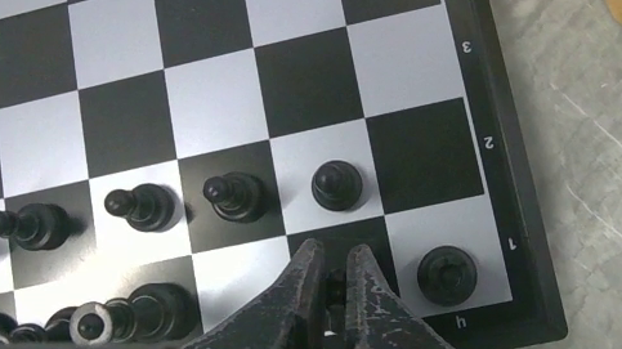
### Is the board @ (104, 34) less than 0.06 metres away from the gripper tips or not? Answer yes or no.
no

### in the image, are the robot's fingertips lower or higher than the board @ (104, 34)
lower

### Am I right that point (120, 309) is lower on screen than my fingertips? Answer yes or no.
yes

